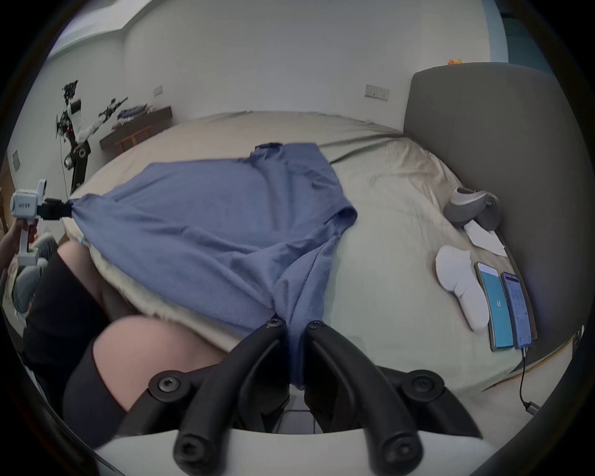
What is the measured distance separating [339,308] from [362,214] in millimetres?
162

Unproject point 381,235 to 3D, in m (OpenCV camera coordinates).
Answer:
(0.124, -0.004, 0.241)

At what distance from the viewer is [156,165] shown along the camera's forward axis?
0.432m

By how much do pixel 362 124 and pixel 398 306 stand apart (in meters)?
1.132

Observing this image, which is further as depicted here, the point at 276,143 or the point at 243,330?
the point at 276,143

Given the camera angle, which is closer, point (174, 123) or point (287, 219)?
point (287, 219)

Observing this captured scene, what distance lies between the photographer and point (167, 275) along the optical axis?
0.165m

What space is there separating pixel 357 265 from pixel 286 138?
0.550 m

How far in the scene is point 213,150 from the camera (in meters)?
0.499

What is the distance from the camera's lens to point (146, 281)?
0.512ft

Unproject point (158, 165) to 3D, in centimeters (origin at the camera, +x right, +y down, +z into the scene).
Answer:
(-45.4, -23.7, 42.4)

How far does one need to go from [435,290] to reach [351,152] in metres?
0.444

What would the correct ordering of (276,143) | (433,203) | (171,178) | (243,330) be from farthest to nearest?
(276,143) → (171,178) → (433,203) → (243,330)

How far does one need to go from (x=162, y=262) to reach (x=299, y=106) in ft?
4.706

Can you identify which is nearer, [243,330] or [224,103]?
[243,330]

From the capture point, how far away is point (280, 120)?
0.855 metres

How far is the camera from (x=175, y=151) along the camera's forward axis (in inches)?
21.62

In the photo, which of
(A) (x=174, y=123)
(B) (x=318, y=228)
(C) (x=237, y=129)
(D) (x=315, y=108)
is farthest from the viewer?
(A) (x=174, y=123)

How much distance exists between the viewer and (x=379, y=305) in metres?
0.173

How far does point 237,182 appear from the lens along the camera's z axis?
1.070 feet

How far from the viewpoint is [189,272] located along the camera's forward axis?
0.172 m

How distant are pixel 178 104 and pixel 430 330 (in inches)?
90.61

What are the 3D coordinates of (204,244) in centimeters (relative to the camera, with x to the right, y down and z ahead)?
(-12.0, 0.8, 20.9)
